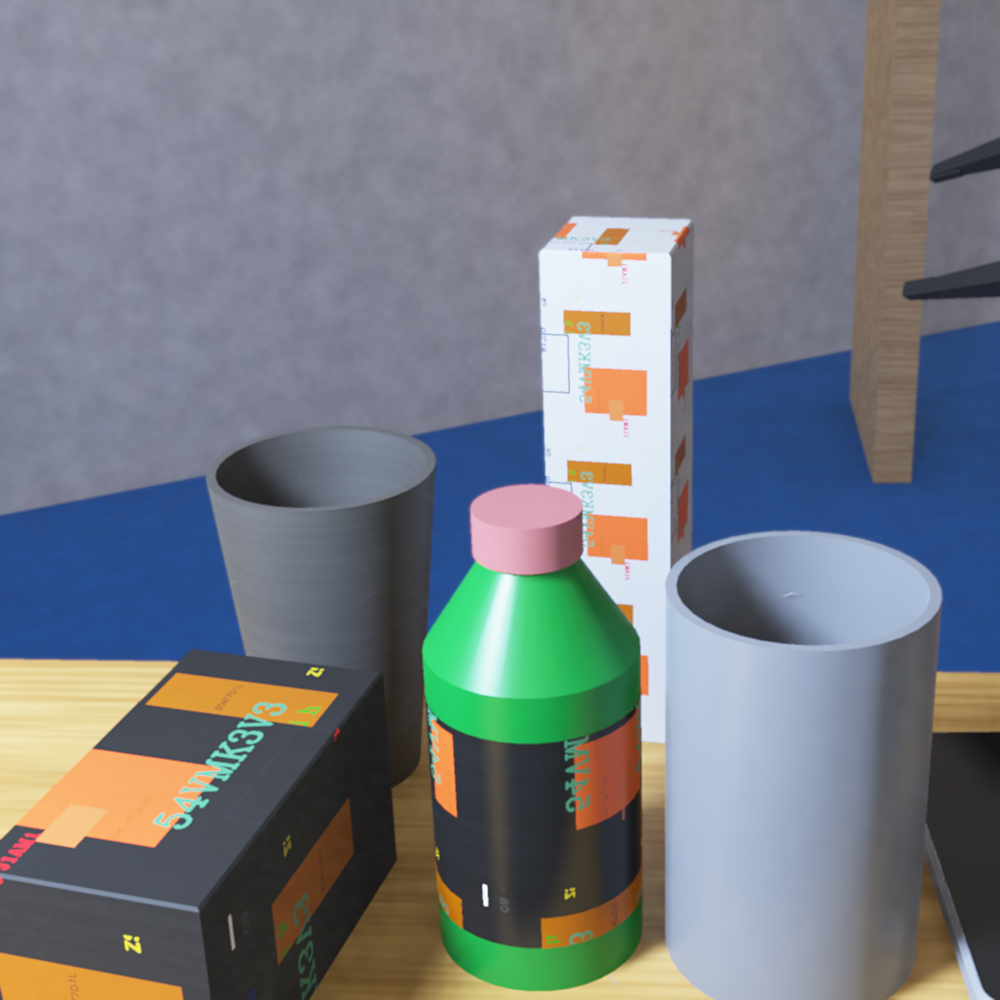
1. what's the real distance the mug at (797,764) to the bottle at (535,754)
around 6.8 cm
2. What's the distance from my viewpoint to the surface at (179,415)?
around 309.7 cm
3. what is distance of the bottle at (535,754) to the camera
around 44.4 cm
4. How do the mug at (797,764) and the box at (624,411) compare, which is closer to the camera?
the mug
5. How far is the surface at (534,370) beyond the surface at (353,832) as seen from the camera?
around 288.5 cm
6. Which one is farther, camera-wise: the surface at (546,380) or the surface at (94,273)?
the surface at (94,273)
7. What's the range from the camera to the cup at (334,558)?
around 52.3 cm
